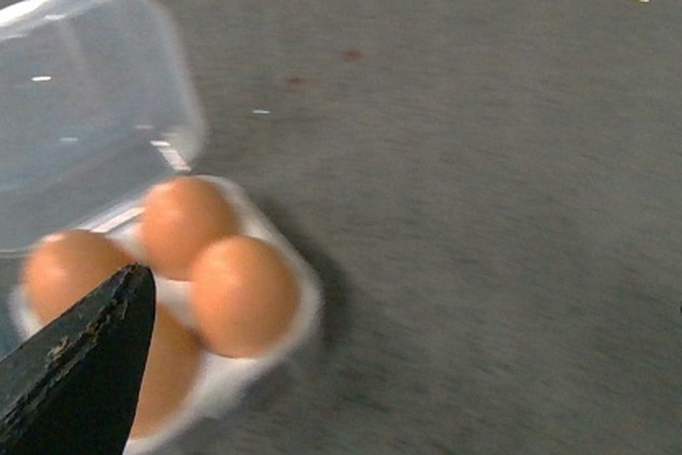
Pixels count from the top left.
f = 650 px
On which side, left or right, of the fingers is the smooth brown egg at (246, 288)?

Left

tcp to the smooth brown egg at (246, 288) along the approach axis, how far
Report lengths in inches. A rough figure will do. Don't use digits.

Four inches

